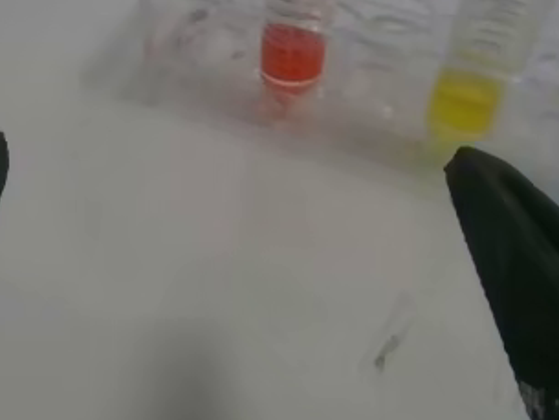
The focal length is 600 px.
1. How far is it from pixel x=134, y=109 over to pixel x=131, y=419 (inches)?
5.8 in
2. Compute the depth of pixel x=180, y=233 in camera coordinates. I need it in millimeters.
241 mm
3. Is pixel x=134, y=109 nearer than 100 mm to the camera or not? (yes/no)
no
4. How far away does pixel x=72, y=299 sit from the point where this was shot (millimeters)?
218 mm
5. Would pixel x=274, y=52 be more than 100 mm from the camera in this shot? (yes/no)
yes
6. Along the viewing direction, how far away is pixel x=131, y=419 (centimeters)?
19.5 cm
